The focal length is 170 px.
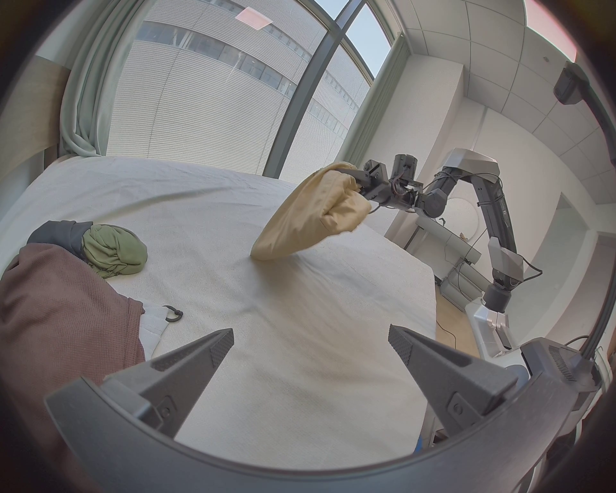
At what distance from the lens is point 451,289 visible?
1745mm

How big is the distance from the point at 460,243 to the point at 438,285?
0.781 meters

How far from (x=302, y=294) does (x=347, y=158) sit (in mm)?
1914

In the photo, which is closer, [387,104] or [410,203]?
[410,203]

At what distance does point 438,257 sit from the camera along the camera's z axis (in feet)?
7.048

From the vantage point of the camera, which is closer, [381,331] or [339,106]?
[381,331]

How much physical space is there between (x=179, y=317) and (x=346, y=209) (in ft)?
0.914

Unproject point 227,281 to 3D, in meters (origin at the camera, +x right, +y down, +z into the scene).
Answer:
(-0.142, 0.061, 0.276)

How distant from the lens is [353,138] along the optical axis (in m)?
1.657

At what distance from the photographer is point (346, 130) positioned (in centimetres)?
171.2

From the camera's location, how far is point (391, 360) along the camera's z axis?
10.17 inches

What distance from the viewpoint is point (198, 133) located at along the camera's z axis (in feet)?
2.908

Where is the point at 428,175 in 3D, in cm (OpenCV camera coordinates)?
(179.4, -104.5, 199.7)

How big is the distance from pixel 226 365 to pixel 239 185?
0.833 meters

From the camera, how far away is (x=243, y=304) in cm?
25.1

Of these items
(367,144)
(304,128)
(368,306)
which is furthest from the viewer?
(367,144)

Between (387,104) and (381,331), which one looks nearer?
(381,331)

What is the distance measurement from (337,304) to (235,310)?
0.214m

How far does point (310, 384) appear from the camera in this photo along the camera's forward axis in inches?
7.14

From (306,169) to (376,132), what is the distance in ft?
3.691

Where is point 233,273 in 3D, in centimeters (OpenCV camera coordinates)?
(-13.9, 5.1, 29.8)

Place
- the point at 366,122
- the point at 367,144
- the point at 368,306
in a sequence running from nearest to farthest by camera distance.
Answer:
the point at 368,306 < the point at 366,122 < the point at 367,144

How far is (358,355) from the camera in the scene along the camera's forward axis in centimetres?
24.9
